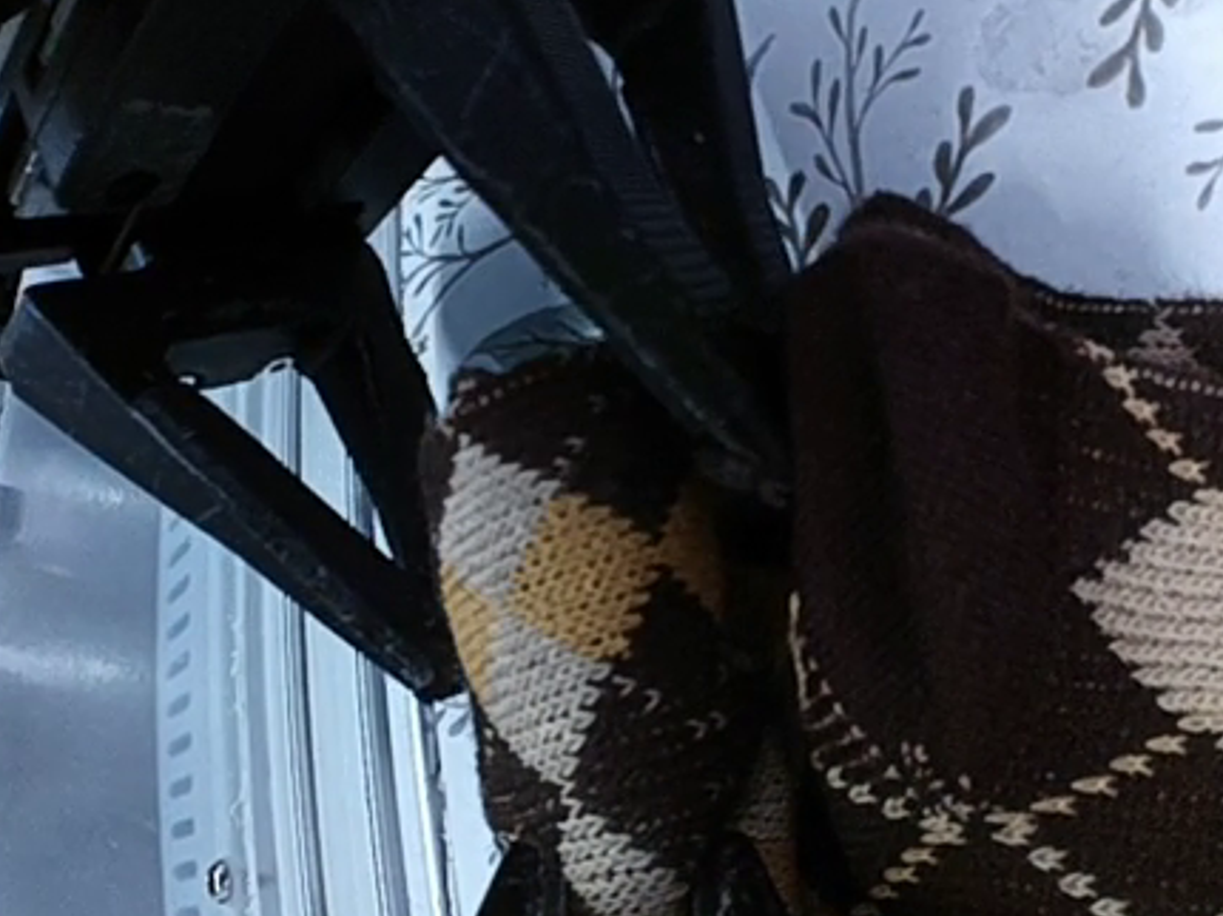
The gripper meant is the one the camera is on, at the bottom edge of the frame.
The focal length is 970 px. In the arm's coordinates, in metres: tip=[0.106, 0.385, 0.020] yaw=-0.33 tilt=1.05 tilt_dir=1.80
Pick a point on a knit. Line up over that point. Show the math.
Knit: pixel (1150, 641)
Where the gripper would land: (634, 873)
Error right in the image: about 0.054 m
Error up in the image: about 0.018 m
Image right, in the arm's axes = (cos(yaw), sin(yaw)) = (cos(-0.33), sin(-0.33)) = (0.946, -0.324)
Image up, in the arm's axes = (-sin(yaw), cos(yaw)) = (0.324, 0.946)
Move = error right * image right + error up * image up = 0.054 * (0.946, -0.324) + 0.018 * (0.324, 0.946) = (0.057, 0.000) m
New position = tip + move = (0.106, 0.385) + (0.057, 0.000) = (0.163, 0.385) m
Length of the move = sqrt(0.057^2 + 0.000^2) = 0.057 m
Lined up before the move (within 0.02 m)? 0.057 >= 0.02, so no
